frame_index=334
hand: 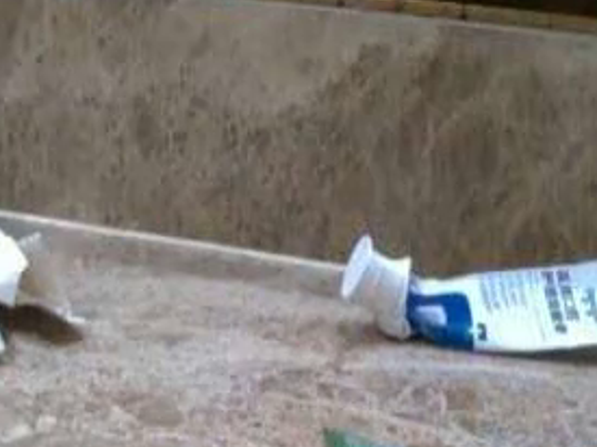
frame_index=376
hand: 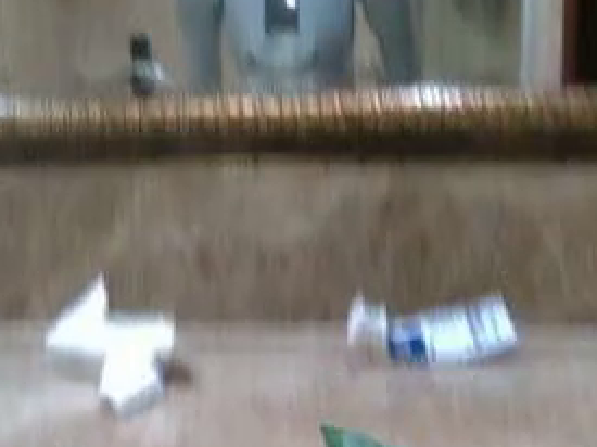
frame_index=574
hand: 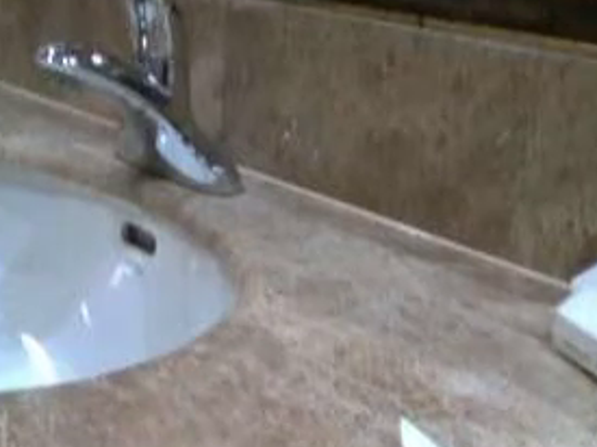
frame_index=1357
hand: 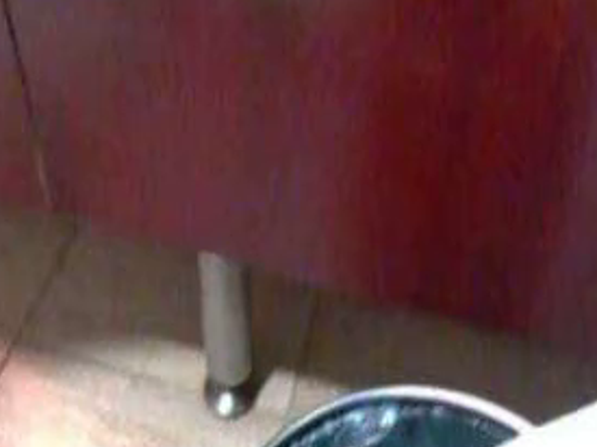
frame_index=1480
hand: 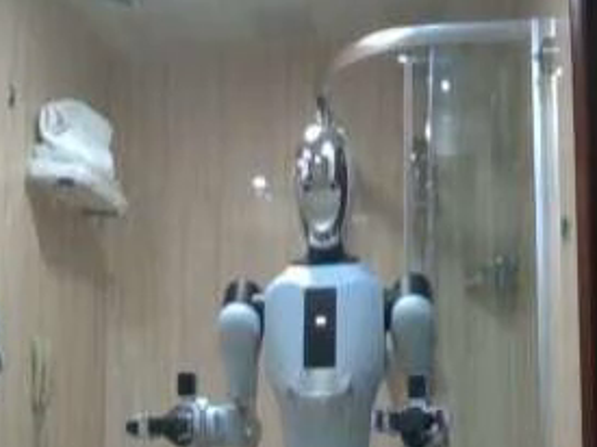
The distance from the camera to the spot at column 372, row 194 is 236.4 cm.
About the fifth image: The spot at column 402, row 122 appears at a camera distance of 235.9 cm.
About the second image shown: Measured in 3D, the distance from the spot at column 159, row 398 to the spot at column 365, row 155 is 27.1 cm.
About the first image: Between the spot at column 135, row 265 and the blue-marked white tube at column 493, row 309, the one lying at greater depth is the spot at column 135, row 265.
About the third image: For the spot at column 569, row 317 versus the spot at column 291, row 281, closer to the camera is the spot at column 569, row 317.
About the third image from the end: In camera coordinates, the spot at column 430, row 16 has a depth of 58.5 cm.
